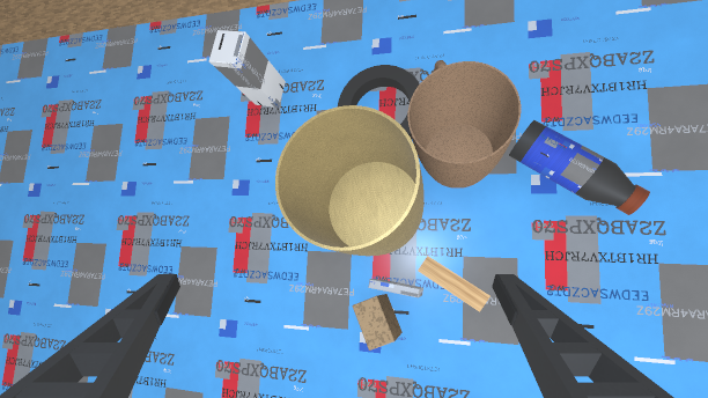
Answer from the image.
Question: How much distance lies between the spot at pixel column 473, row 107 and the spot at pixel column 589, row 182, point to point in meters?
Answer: 0.144m

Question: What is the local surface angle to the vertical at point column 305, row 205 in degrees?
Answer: 2°

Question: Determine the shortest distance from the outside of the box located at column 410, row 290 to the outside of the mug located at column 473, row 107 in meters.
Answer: 0.119m

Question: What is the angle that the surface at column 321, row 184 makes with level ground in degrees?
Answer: 87°

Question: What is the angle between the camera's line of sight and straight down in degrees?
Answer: 18°

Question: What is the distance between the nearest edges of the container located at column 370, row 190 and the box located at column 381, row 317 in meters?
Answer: 0.043m

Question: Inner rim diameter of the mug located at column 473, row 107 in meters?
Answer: 0.096m

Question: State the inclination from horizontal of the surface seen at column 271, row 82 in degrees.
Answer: 90°

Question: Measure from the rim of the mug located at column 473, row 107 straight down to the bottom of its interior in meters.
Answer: 0.129m

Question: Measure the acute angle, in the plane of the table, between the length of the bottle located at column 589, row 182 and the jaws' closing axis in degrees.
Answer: 37°

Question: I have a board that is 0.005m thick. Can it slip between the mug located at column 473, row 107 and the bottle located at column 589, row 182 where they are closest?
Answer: yes

